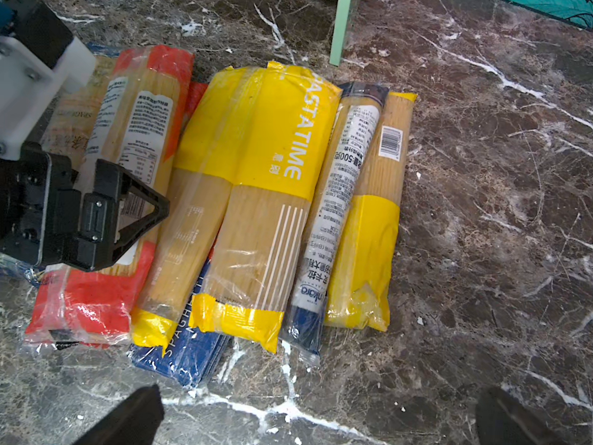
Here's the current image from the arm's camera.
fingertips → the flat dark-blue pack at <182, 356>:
0.220 metres
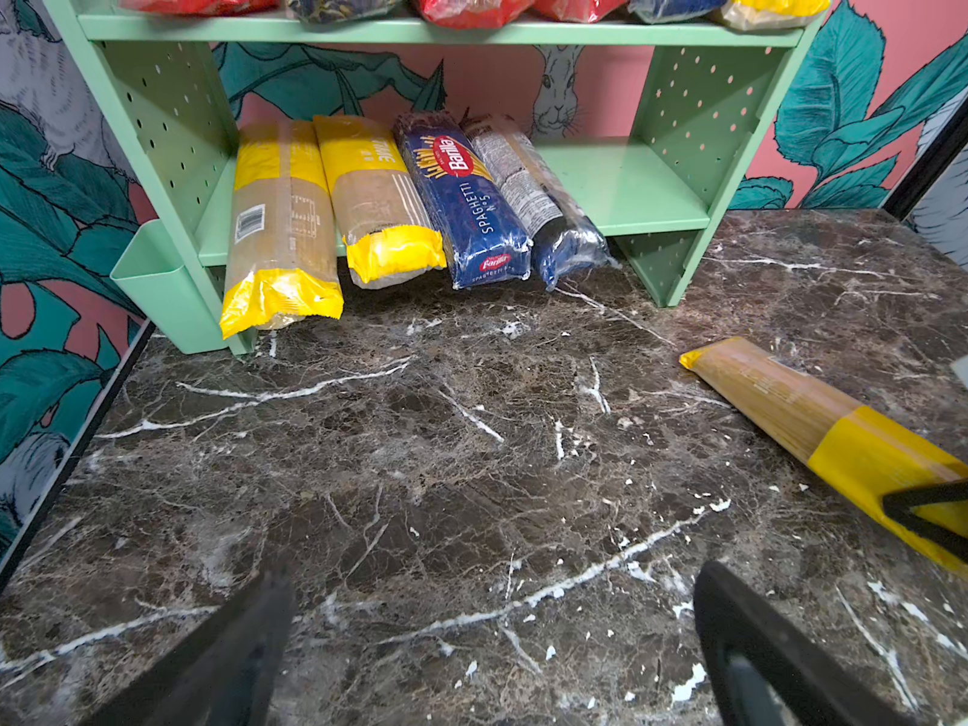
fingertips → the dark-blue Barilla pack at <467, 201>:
0.296 metres
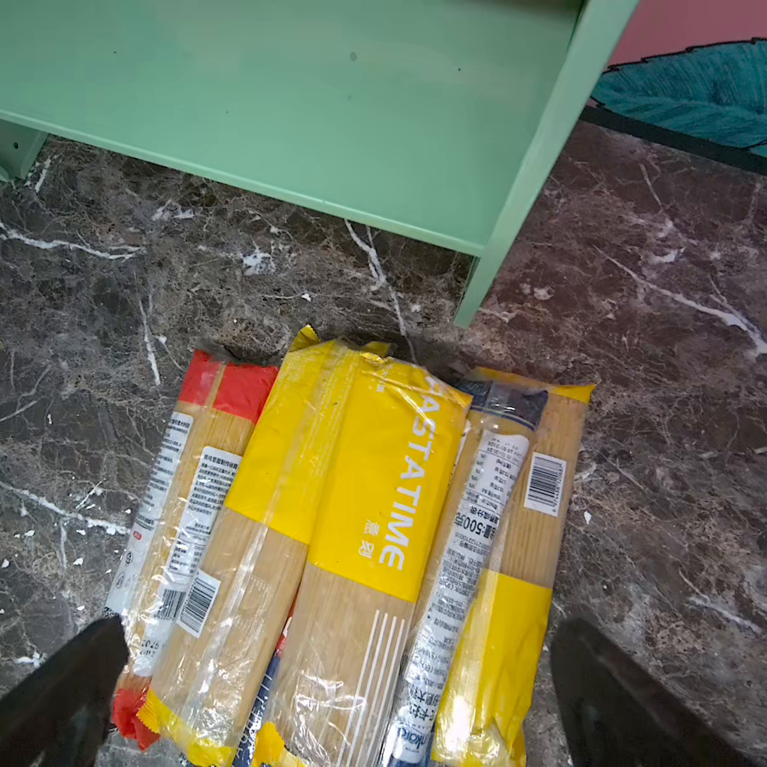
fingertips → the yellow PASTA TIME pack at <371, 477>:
0.207 metres
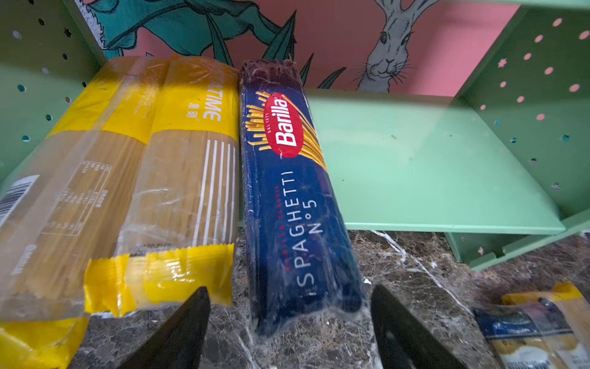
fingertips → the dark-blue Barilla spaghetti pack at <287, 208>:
0.049 metres
